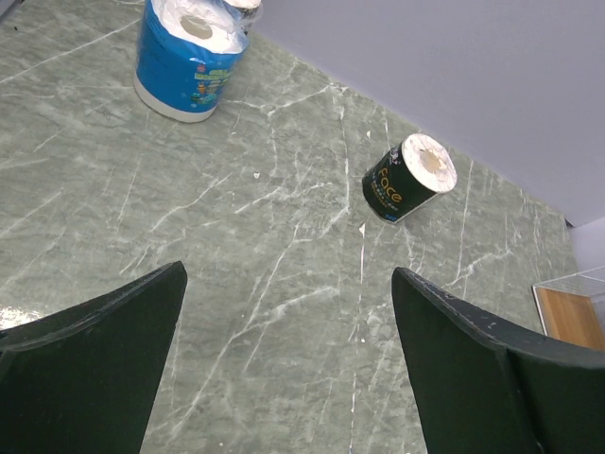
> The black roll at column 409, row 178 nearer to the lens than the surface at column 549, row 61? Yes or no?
yes
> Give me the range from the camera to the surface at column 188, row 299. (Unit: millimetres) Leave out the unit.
390
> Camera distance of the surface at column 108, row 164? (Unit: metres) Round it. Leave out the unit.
0.40
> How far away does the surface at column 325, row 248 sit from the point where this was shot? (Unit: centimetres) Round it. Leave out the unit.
50
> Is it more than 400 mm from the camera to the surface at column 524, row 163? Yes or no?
yes
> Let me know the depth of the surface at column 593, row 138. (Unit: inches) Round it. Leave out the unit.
28
